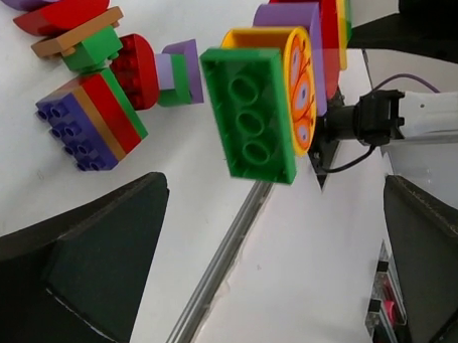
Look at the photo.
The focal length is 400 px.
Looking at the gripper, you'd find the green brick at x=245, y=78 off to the left in this shot.
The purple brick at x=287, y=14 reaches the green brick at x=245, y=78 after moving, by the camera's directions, 1.7 cm left, 3.7 cm down and 3.5 cm back.
